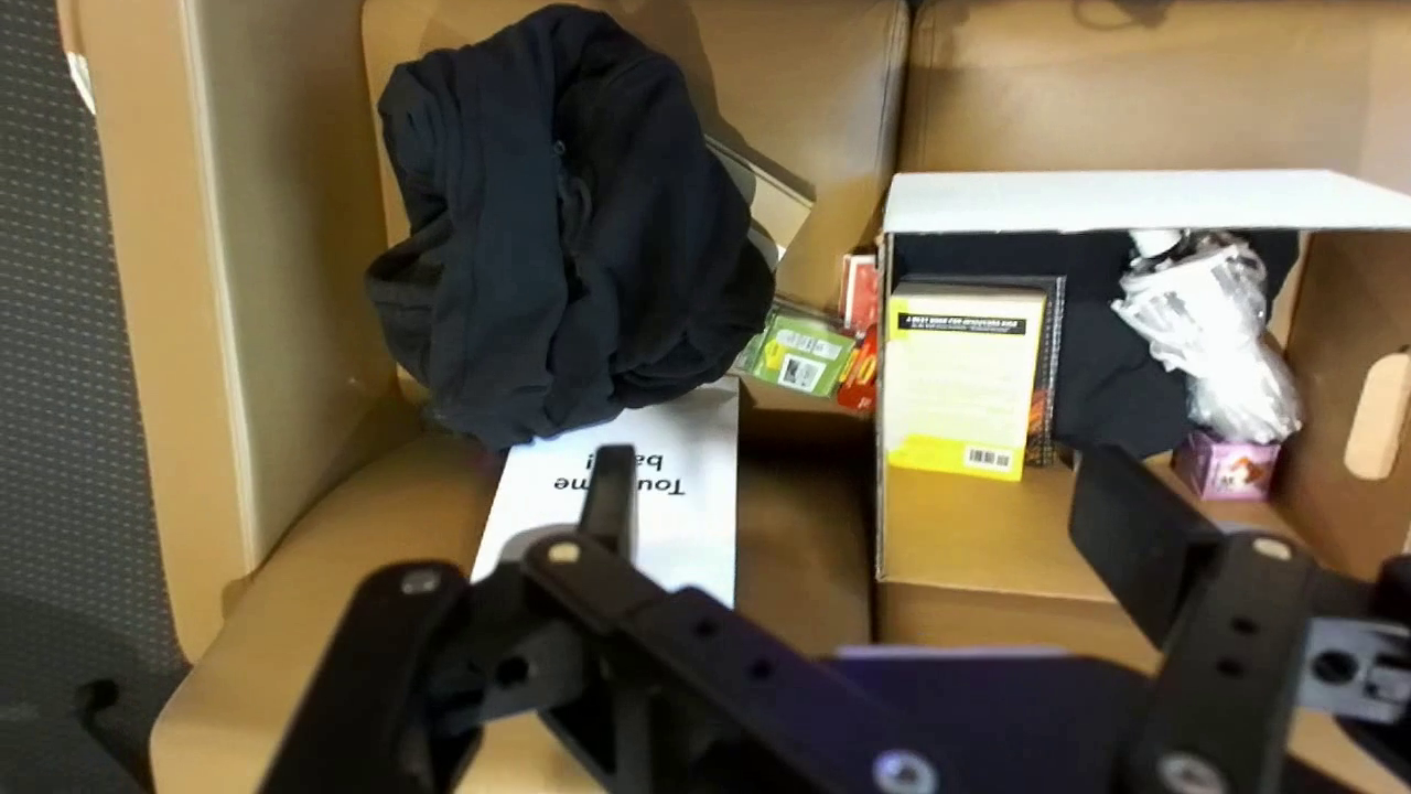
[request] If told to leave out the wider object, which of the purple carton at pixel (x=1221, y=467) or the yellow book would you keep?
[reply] the purple carton
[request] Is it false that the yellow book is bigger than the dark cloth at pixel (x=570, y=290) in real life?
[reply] yes
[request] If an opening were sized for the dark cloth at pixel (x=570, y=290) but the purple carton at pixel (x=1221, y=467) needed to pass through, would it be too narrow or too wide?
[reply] too wide
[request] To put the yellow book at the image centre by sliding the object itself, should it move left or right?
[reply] left
